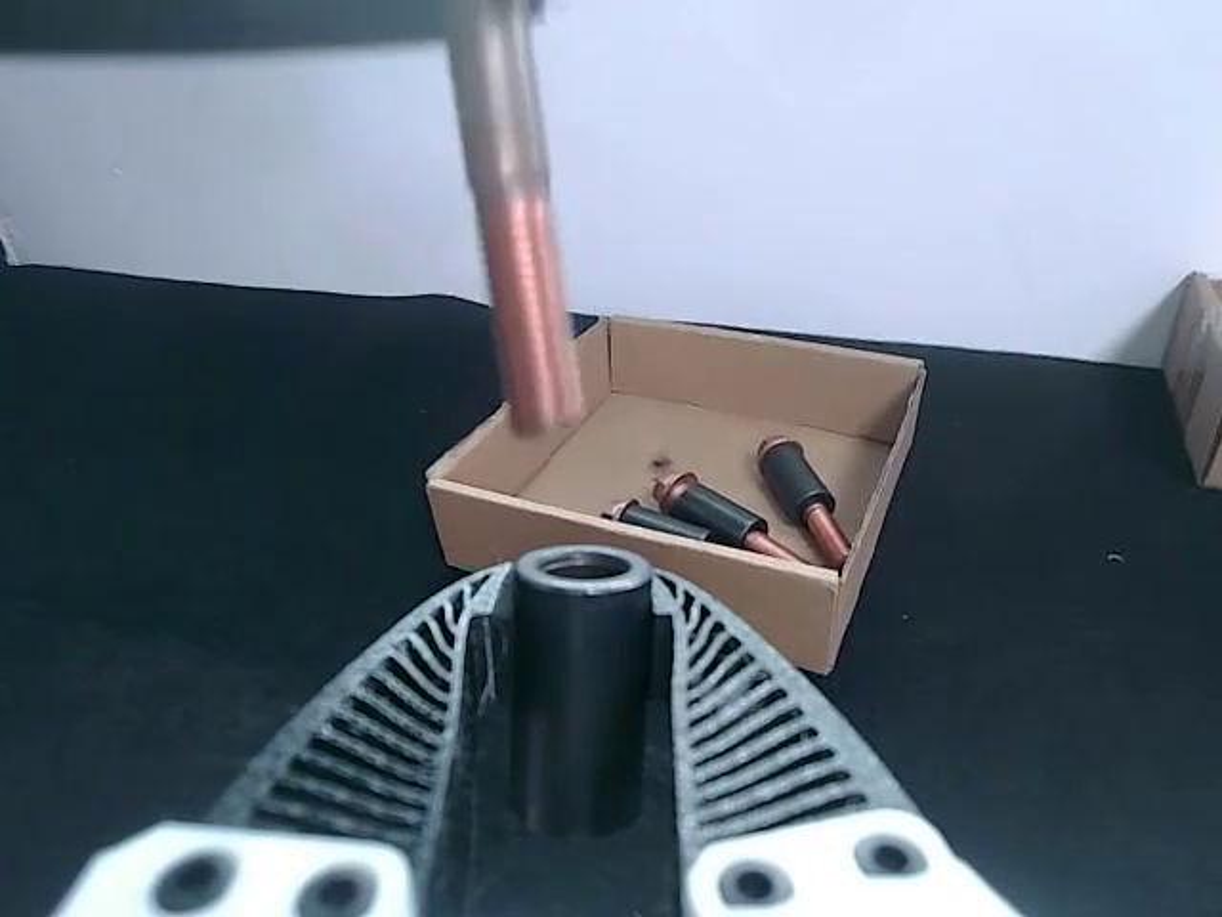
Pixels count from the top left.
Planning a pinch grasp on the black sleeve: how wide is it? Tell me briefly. To fit around the black sleeve, the fingers should spread 0.7 inches.
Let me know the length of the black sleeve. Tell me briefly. The longest visible dimension of the black sleeve is 1.6 inches.
